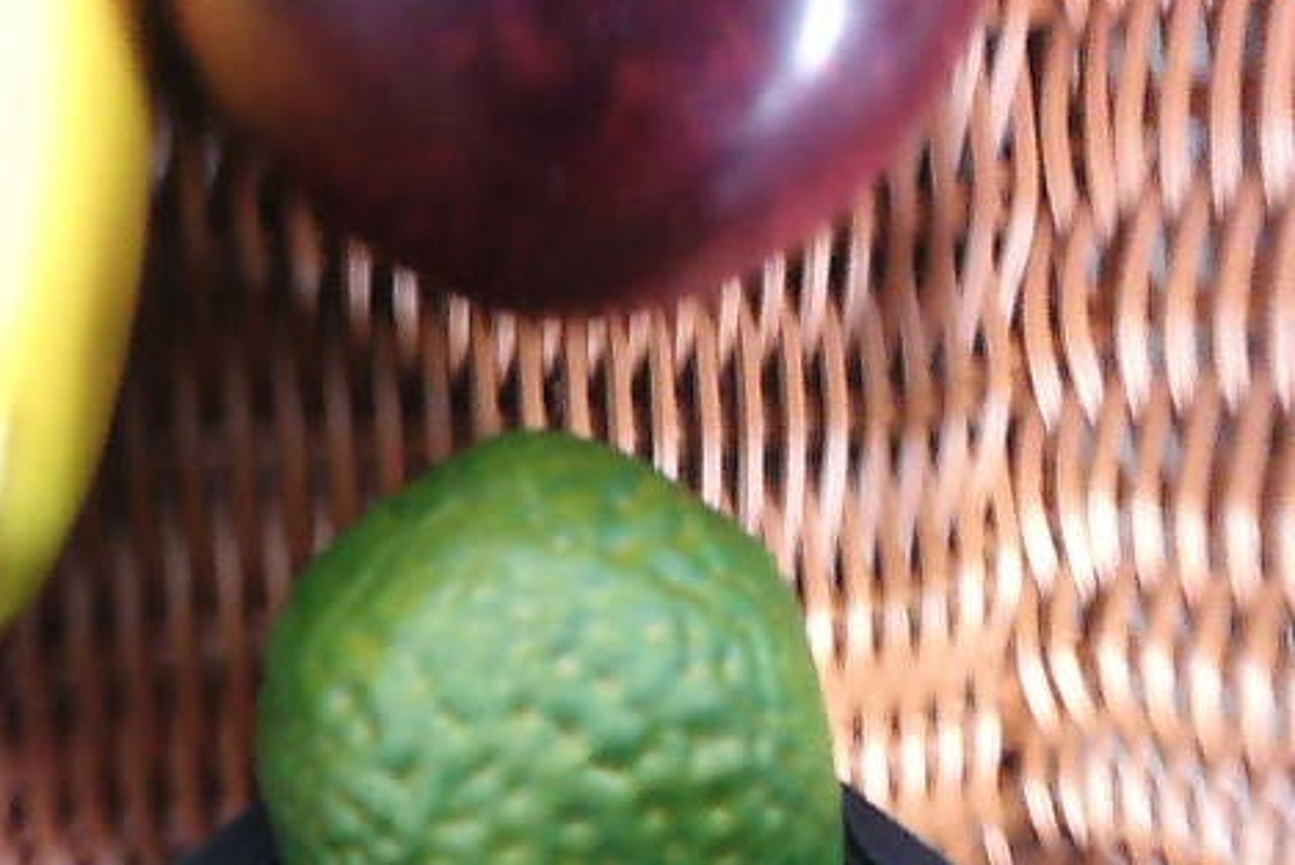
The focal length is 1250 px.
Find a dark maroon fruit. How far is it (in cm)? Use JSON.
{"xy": [583, 78], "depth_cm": 8.6}
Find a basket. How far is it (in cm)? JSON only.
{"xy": [1069, 424], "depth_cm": 15.1}
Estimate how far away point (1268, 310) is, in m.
0.136
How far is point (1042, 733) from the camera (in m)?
0.162
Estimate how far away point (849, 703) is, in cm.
16.1
